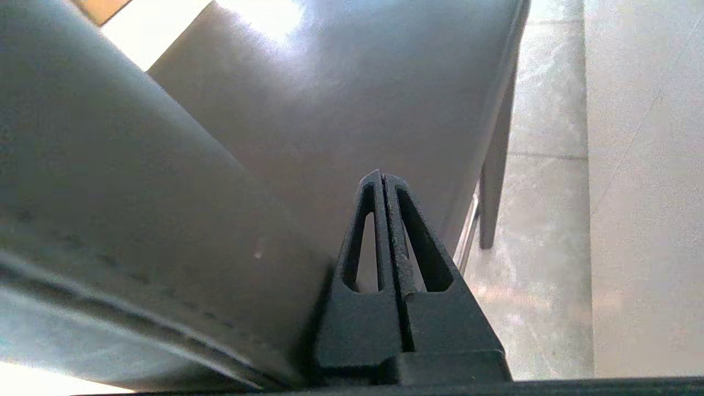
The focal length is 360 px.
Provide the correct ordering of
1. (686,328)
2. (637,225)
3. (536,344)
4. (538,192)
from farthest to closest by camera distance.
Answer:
(538,192) → (536,344) → (637,225) → (686,328)

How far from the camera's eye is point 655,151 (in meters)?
0.47

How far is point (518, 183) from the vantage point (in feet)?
2.73

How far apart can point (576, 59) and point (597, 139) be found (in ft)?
1.20

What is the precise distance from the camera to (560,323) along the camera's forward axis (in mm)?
655

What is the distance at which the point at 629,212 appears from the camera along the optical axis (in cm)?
52.7

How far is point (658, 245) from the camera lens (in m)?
0.41

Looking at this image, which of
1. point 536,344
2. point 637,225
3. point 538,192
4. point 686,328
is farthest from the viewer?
point 538,192

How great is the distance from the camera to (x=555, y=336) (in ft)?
2.12

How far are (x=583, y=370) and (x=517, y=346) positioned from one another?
0.351 ft

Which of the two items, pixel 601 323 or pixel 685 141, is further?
pixel 601 323

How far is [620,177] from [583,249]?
18.3cm

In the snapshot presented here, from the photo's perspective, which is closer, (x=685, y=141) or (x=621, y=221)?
(x=685, y=141)

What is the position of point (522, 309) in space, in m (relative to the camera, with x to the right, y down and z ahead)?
(0.324, 0.214, 0.685)

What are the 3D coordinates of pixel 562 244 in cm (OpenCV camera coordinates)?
(42.8, 9.3, 73.1)

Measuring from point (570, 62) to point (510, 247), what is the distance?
61.2 centimetres

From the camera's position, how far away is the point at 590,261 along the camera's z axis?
69.6cm

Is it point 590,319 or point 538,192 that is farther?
point 538,192

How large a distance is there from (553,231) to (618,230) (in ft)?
0.64

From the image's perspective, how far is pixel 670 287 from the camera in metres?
0.37

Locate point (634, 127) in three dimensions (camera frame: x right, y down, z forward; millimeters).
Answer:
(451, -117, 568)

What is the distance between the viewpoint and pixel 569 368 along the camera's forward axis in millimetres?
616

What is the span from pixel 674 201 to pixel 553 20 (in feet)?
3.15
